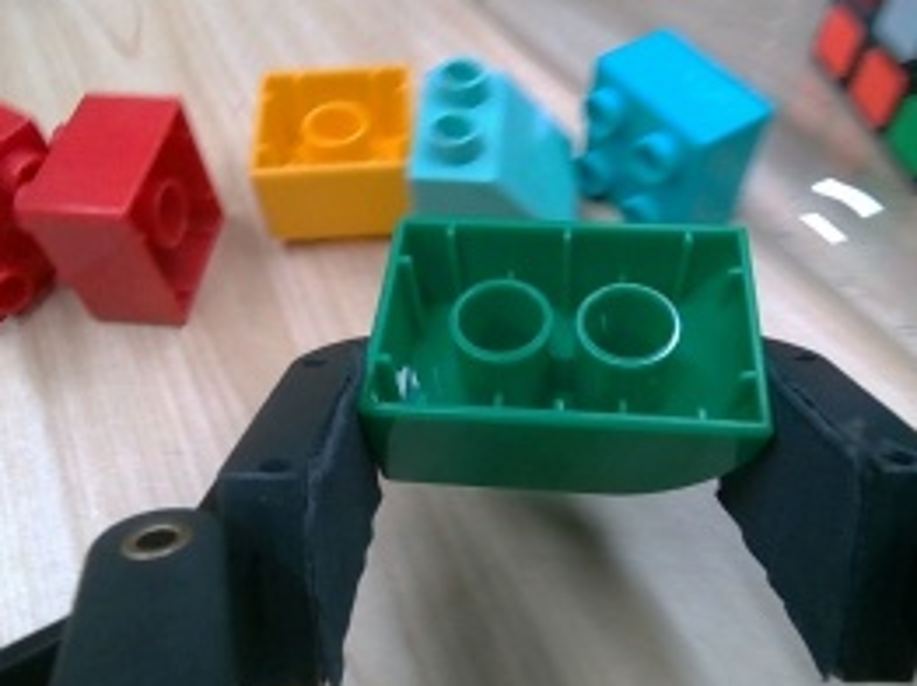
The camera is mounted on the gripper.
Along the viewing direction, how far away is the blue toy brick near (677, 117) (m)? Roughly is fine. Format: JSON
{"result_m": 0.14}
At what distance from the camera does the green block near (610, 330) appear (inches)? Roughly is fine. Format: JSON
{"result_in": 4}
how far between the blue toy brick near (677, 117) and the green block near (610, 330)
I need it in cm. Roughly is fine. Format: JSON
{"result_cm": 7}
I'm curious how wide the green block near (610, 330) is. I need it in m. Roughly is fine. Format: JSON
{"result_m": 0.04}
